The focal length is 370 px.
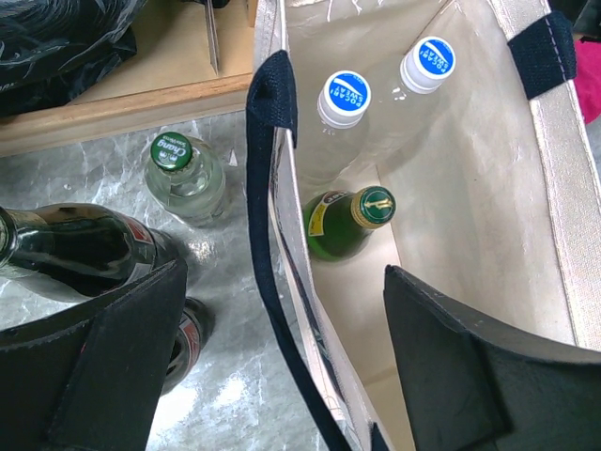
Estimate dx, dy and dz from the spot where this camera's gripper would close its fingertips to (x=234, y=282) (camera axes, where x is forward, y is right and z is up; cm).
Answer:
(25.5, -6.6, -4.2)

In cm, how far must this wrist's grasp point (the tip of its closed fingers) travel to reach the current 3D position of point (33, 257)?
10.7

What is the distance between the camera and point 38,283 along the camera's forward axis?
0.170 metres

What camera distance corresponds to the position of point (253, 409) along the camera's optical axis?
0.392 metres

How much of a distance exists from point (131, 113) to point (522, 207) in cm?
35.3

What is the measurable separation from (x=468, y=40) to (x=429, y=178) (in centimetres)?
12.6

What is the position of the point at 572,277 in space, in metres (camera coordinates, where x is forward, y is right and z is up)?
(0.205, 0.154, -0.028)

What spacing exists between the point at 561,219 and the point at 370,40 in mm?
182

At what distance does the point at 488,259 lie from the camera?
271 millimetres

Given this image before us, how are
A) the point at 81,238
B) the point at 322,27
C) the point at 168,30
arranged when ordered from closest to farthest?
1. the point at 81,238
2. the point at 322,27
3. the point at 168,30

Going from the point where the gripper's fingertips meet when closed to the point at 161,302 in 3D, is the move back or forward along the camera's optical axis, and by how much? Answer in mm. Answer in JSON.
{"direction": "back", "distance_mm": 26}

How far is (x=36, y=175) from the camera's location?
0.386 metres

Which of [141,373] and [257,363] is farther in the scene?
[257,363]

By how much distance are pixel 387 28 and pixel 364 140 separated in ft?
0.263

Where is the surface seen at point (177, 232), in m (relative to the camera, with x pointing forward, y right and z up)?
(0.401, -0.133, -0.005)

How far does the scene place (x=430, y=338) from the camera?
96 mm

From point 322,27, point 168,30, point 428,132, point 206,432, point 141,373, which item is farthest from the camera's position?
point 168,30

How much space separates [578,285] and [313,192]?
21.4 centimetres

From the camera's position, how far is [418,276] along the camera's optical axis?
0.402 metres

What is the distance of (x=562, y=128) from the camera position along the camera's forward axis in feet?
0.647

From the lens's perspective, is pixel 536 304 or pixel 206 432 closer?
pixel 536 304

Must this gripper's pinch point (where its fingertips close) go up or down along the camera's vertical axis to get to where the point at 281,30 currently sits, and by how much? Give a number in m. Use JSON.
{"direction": "up", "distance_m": 0.111}

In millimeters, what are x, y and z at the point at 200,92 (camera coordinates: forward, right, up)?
(371, -100, 137)

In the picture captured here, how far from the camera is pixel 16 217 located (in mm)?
144

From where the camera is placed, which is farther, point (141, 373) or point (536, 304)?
point (536, 304)

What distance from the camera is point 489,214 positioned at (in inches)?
10.33

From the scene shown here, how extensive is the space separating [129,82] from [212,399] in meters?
0.359
